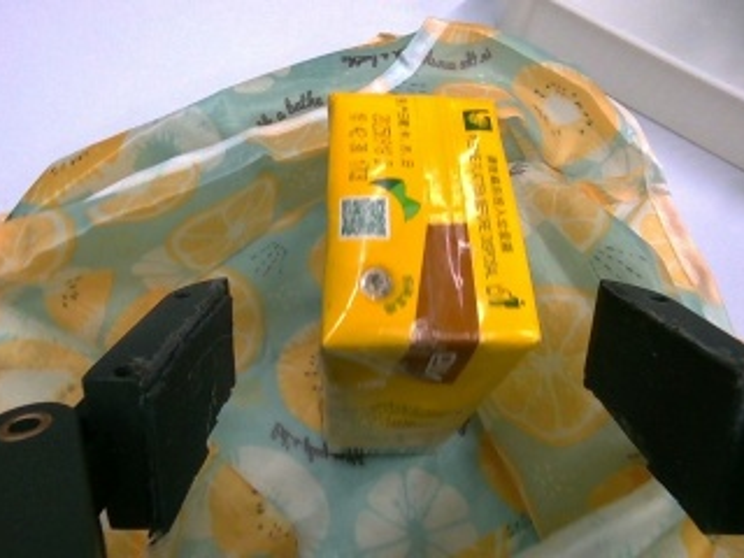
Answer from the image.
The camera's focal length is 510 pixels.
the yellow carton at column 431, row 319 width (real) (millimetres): 38
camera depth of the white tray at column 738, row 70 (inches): 11.4
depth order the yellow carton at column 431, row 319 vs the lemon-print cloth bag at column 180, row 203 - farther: lemon-print cloth bag
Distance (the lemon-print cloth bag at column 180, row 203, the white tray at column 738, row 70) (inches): 12.6
